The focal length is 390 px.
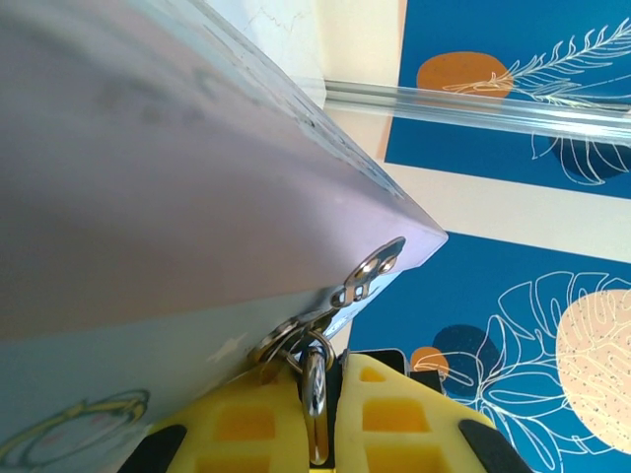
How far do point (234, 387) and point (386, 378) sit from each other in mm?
30

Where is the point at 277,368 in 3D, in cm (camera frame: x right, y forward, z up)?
(-0.8, 8.2, -2.8)

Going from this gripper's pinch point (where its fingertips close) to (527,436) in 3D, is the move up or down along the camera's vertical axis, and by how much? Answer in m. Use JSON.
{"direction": "down", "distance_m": 0.262}

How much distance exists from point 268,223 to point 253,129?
0.045 ft

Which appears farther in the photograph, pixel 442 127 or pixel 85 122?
pixel 442 127

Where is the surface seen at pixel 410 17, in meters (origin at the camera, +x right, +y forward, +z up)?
(0.137, 0.558, 0.317)

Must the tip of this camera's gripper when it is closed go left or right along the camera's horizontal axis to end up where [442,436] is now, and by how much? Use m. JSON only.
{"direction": "right", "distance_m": 0.017}

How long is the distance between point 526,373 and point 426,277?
0.685 ft

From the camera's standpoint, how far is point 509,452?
2.13 inches

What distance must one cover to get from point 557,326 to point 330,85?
1.868 ft

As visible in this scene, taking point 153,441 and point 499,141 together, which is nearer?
point 153,441

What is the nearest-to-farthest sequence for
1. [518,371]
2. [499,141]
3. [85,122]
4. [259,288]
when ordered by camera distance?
[85,122]
[259,288]
[518,371]
[499,141]

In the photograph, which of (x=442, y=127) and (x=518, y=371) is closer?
(x=518, y=371)

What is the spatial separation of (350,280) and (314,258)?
0.059ft

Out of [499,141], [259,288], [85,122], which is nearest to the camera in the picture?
[85,122]

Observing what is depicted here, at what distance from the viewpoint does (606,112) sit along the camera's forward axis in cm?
66.0

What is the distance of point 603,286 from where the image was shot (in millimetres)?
612

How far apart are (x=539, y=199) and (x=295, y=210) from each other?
72.6cm

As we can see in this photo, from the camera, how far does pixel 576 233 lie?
25.37 inches

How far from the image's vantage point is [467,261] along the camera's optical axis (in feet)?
2.15

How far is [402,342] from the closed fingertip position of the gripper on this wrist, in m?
0.57

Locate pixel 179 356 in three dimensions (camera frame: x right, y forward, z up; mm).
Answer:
(-21, 61, -19)

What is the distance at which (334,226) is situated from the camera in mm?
70

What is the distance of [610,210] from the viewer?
646 millimetres

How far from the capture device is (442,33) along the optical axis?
1.893 ft

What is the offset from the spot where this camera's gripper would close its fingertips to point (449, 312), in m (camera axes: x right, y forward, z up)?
(0.217, 0.542, -0.092)

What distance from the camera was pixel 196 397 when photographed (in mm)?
75
